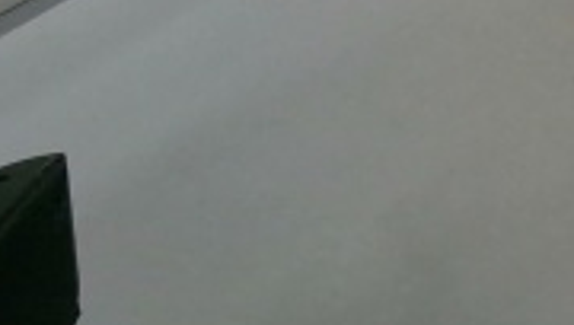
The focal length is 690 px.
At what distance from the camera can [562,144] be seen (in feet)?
0.617

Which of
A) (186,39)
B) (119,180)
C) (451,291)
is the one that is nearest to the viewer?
(451,291)

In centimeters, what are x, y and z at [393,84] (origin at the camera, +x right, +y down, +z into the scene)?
(3.1, -2.3, 20.3)

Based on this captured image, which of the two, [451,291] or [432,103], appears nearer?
[451,291]

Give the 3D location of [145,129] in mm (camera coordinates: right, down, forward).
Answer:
(-41, -10, 202)

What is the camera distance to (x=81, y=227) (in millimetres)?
187

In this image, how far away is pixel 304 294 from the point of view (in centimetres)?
17.3

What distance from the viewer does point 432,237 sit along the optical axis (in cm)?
17.8

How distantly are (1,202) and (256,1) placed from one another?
0.505 ft

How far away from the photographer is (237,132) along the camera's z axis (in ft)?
0.652

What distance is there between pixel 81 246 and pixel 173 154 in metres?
0.036

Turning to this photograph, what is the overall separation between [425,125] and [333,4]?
0.175 feet

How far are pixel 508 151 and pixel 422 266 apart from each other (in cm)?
4.2

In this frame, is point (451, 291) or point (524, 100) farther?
point (524, 100)

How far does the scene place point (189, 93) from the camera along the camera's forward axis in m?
0.207

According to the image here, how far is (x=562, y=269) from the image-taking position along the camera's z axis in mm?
171

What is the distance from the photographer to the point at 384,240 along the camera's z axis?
178mm

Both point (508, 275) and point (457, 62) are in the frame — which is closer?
point (508, 275)

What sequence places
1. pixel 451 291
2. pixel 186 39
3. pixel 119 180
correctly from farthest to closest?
1. pixel 186 39
2. pixel 119 180
3. pixel 451 291

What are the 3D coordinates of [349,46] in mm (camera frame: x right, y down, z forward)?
(19, -36, 211)

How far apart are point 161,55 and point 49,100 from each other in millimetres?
36

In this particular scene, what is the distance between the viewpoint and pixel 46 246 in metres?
0.088

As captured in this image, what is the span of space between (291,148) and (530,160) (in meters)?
0.065
